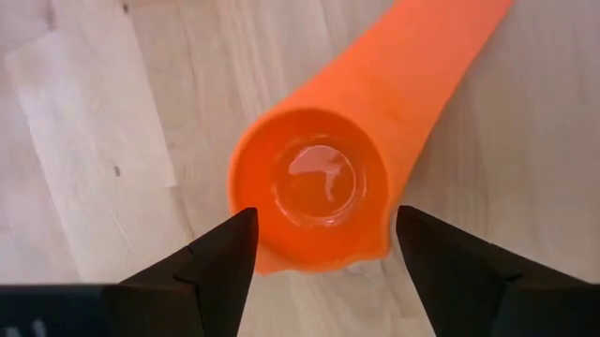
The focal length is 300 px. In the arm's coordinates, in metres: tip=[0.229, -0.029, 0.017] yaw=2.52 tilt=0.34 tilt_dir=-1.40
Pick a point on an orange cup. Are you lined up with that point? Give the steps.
Orange cup: at (314, 191)
Going straight down, the gripper lands at: (337, 211)
Gap right in the image ≈ -0.009 m
Gap up in the image ≈ 0.008 m
Image right, in the arm's axes = (cos(yaw), sin(yaw)) = (cos(2.52), sin(2.52)) = (-0.813, 0.582)
Image up, in the arm's axes = (-sin(yaw), cos(yaw)) = (-0.582, -0.813)
Move = gap right × image right + gap up × image up = -0.009 × (-0.813, 0.582) + 0.008 × (-0.582, -0.813) = (0.003, -0.012) m
Goal = tip + move = (0.229, -0.029) + (0.003, -0.012) = (0.232, -0.041) m
Length of the move = √(0.003² + (-0.012)²) = 0.012 m
Lined up (within 0.02 m)? 0.012 < 0.02, so yes
